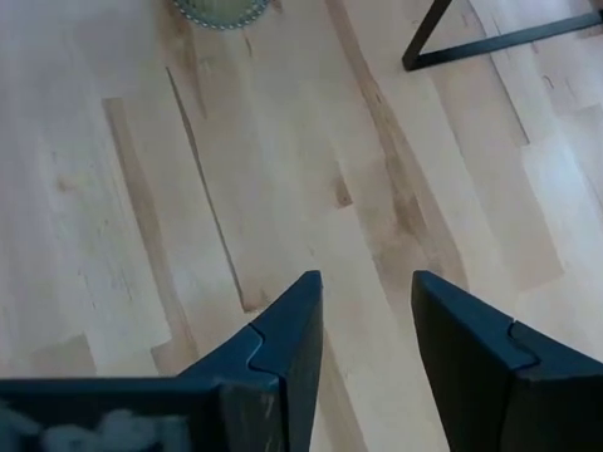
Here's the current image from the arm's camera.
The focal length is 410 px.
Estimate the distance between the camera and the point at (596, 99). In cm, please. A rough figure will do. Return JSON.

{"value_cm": 30}

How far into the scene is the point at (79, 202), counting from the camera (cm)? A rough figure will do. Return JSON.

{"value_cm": 25}

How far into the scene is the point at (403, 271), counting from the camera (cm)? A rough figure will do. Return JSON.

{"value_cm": 26}

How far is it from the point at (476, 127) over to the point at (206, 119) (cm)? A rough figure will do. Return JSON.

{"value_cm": 19}

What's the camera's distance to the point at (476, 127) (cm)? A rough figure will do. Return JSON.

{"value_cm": 28}

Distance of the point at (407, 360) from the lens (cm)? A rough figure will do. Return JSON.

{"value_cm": 25}

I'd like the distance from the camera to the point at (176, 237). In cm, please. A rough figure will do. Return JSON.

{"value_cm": 25}

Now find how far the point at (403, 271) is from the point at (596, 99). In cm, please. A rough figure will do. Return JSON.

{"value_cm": 21}

